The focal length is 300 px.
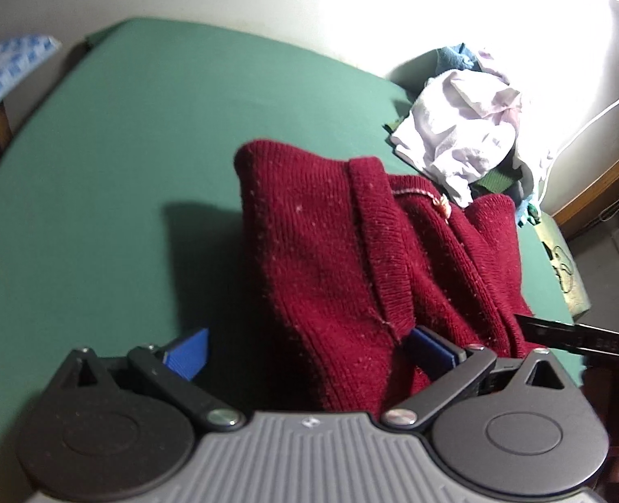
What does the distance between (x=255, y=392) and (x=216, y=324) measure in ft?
0.145

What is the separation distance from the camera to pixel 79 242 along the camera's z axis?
0.149m

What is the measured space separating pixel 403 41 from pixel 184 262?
55.8 centimetres

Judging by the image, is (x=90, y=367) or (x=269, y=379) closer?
(x=90, y=367)

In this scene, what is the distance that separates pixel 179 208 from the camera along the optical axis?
7.65 inches

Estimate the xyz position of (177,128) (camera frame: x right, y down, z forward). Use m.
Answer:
(-0.114, -0.107, 0.231)

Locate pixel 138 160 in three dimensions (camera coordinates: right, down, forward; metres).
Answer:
(-0.130, -0.069, 0.198)

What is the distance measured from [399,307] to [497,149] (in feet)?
1.071

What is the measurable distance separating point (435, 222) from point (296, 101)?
0.242 m

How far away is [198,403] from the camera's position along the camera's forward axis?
0.066 m

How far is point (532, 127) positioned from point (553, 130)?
95mm

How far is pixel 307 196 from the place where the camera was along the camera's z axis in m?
0.166

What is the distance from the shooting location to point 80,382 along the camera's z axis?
0.226 ft

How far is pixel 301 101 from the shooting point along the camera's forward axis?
33.8 centimetres

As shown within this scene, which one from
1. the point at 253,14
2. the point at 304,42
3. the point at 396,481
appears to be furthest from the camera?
the point at 304,42

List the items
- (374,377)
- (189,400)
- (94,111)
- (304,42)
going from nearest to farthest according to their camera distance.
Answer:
(189,400), (374,377), (94,111), (304,42)

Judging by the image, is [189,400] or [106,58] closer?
[189,400]

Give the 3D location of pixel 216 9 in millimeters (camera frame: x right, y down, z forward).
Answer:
(-152, -390, 359)

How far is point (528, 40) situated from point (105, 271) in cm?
84.0

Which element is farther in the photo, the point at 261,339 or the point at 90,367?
the point at 261,339

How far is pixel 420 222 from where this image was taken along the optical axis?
18.7cm

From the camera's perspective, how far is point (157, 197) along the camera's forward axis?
0.625 ft

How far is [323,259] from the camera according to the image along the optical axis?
0.154 meters
